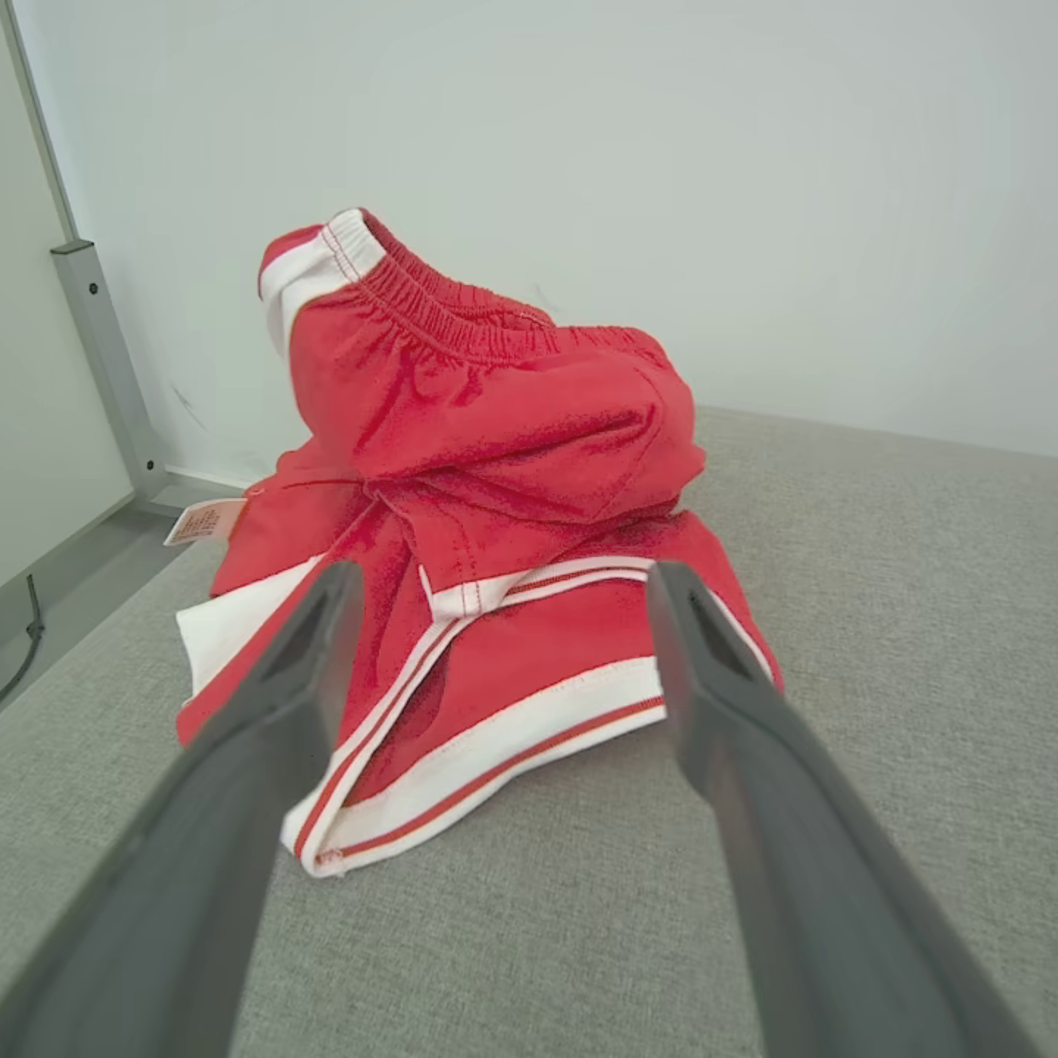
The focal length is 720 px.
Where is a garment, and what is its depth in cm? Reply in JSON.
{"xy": [494, 465], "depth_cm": 25.2}
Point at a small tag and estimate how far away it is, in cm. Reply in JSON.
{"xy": [207, 523], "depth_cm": 32.3}
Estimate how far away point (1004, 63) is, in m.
0.445
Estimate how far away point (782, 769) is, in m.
0.074
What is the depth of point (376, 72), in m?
0.578
